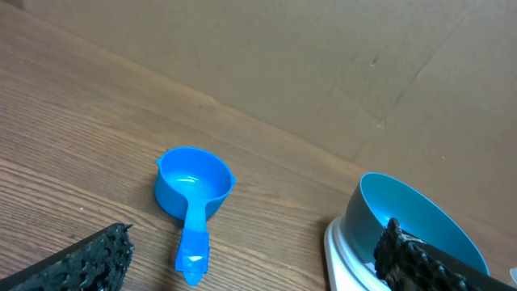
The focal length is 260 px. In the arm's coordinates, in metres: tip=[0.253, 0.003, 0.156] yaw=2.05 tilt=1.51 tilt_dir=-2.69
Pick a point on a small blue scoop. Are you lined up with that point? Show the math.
Small blue scoop: at (196, 180)
Spot straight below the gripper: below the picture
Offset right in the picture ~ -0.016 m
Offset up in the picture ~ 0.211 m
Picture right, in the arm's axes = (cos(yaw), sin(yaw)) = (cos(2.05), sin(2.05)) = (-0.461, 0.887)
Picture up, in the arm's axes = (-sin(yaw), cos(yaw)) = (-0.887, -0.461)
Move = offset right * picture right + offset up * picture up = -0.016 * (-0.461, 0.887) + 0.211 * (-0.887, -0.461) = (-0.180, -0.111) m
Goal = tip + move = (0.253, 0.003) + (-0.180, -0.111) = (0.073, -0.108) m
Length of the move = sqrt((-0.180)**2 + (-0.111)**2) = 0.211 m
Lined up (within 0.02 m)? 0.211 >= 0.02, so no
